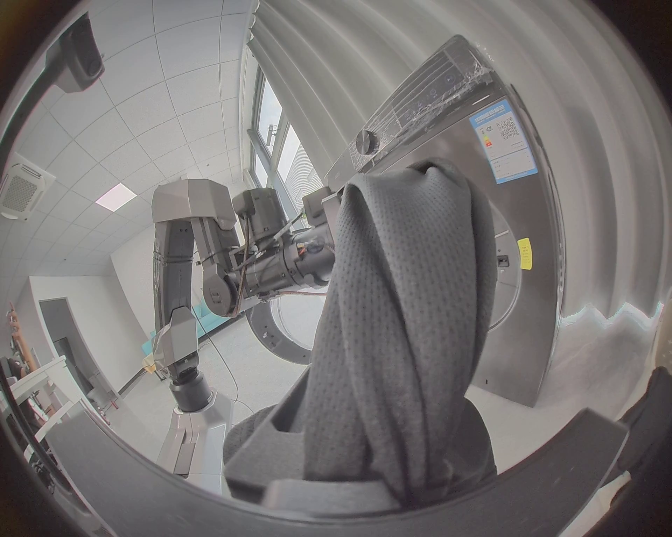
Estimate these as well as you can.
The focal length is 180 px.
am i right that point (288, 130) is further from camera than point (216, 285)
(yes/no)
Yes.
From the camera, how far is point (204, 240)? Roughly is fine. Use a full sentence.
Seen from the camera, point (204, 240) lies at a depth of 8 inches.
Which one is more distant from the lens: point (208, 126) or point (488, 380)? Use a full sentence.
When point (208, 126) and point (488, 380) are compared by camera distance, the farther is point (208, 126).
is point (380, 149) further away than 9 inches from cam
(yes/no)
Yes.
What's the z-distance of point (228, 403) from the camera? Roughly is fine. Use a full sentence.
Looking through the camera, point (228, 403) is about 13 inches away.
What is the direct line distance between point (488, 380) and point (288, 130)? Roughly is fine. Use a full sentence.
The segment joining point (488, 380) and point (288, 130) has a length of 103 inches.
